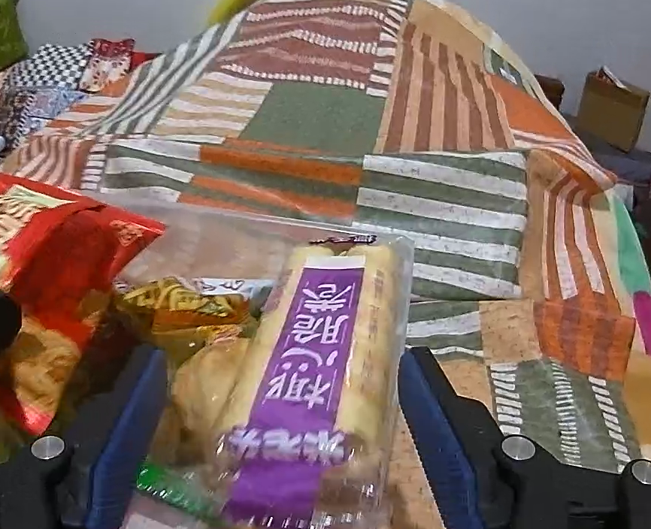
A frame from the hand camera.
Which object lies further away from the lens, the purple label or the surface at (533, 357)?
The surface at (533, 357), I'd say.
What's the spatial distance between the surface at (395, 276) and the surface at (489, 46)?
approx 568mm
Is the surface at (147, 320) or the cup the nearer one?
I can't see the cup here.
